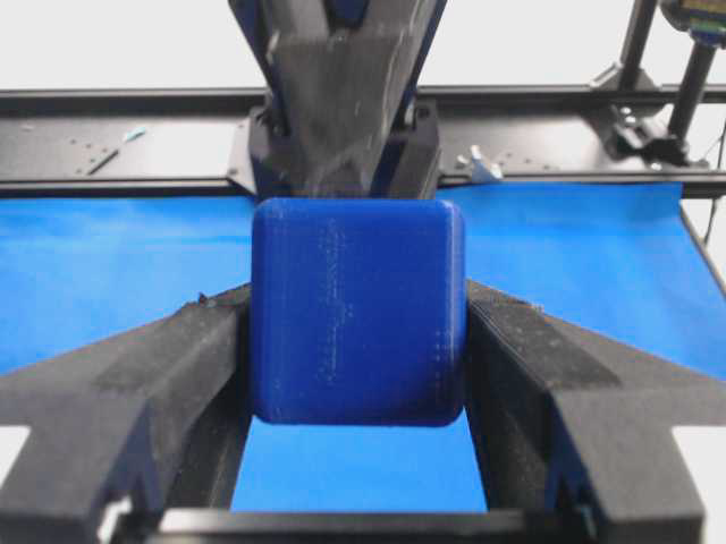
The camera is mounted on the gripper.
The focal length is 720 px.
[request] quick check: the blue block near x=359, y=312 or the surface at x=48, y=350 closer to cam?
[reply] The blue block near x=359, y=312 is nearer.
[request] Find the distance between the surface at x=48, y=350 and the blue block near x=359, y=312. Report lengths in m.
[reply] About 0.464 meters.
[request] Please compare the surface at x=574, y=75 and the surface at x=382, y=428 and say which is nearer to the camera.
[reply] The surface at x=382, y=428, by the look of it.
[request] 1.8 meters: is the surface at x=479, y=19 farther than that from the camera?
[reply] no
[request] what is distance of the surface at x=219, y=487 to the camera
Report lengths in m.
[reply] I'd estimate 0.126 meters.
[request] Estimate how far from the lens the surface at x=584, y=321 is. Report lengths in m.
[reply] Maybe 0.559 meters.
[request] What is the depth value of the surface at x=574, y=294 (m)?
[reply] Estimated at 0.580 meters.
